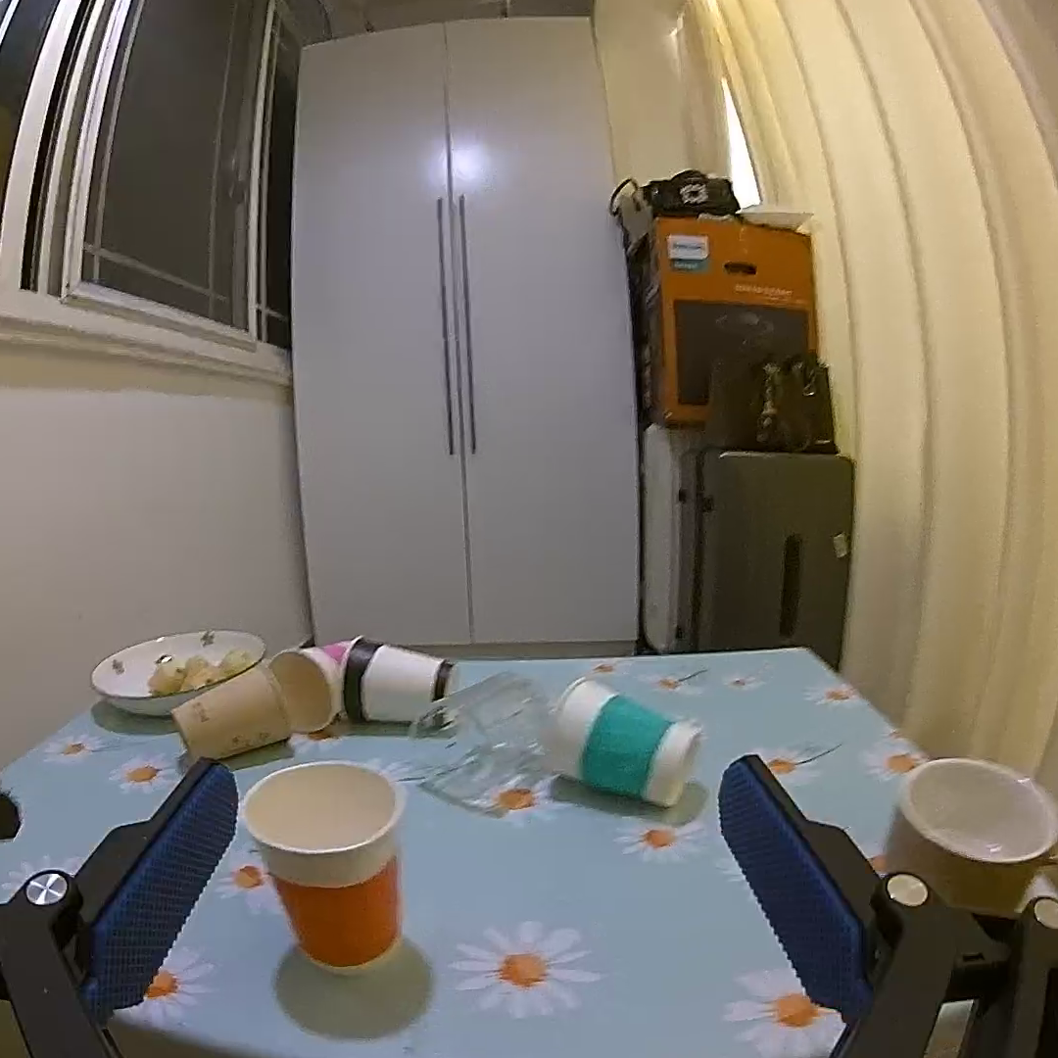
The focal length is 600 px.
Estimate the teal-banded cup near (x=603, y=738)'s real width, not how big it looks in the image. 0.064 m.
Quick check: how far is the tan mug near (x=968, y=822) from the brown paper cup near (x=238, y=716)? 0.512 m.
Q: distance between the daisy-print cloth near (x=587, y=999) and the teal-banded cup near (x=603, y=738)? 0.180 m.
